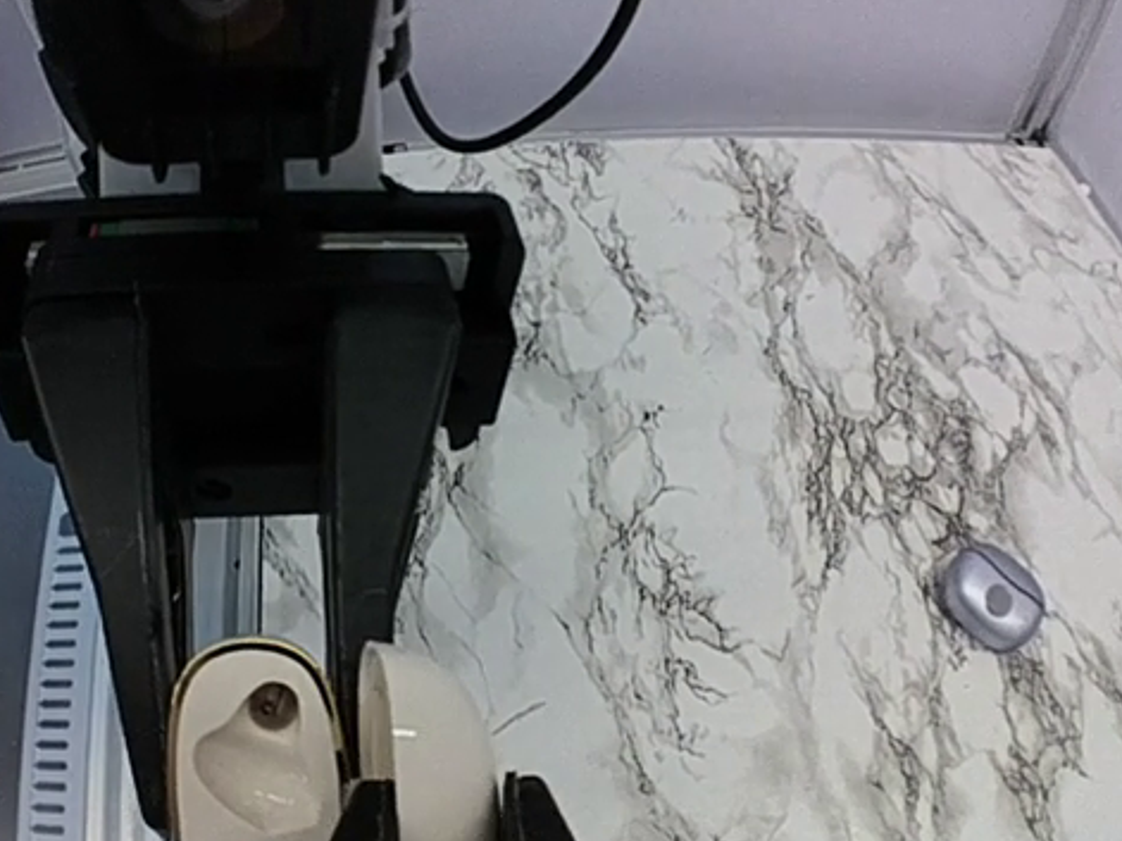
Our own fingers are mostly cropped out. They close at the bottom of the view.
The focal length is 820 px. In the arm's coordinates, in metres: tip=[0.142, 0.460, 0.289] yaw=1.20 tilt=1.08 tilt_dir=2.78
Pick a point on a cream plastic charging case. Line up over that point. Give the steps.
Cream plastic charging case: pixel (256, 739)
Going straight down, the gripper lands at: (454, 816)
Error right in the image ≈ -0.025 m
Error up in the image ≈ 0.009 m
Image right, in the arm's axes = (cos(yaw), sin(yaw)) = (cos(1.20), sin(1.20)) = (0.362, 0.932)
Image up, in the arm's axes = (-sin(yaw), cos(yaw)) = (-0.932, 0.362)
Move = error right × image right + error up × image up = -0.025 × (0.362, 0.932) + 0.009 × (-0.932, 0.362) = (-0.017, -0.020) m
New position = tip + move = (0.142, 0.460) + (-0.017, -0.020) = (0.125, 0.440) m
Distance to move = √((-0.017)² + (-0.020)²) = 0.026 m
Lined up to begin with (within 0.02 m)? 0.026 ≥ 0.02, so no
